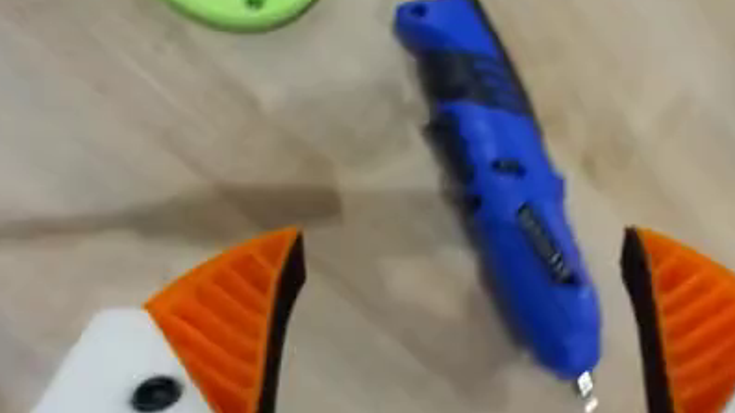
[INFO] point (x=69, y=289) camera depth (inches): 12.3
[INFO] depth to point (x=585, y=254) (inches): 14.5
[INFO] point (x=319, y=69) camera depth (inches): 13.1
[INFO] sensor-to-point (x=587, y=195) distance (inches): 14.5
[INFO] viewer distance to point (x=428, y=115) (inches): 13.6
